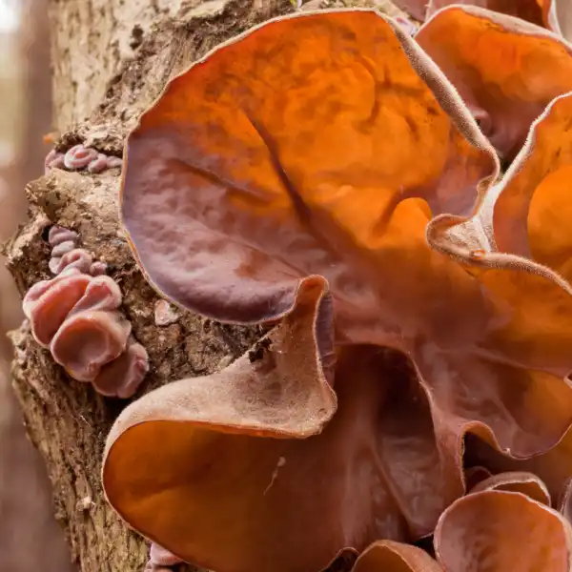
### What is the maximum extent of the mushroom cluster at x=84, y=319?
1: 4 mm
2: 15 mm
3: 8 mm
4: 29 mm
4

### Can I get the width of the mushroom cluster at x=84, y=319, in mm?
14 mm

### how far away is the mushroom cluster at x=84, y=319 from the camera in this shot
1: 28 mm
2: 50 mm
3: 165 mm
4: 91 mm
3

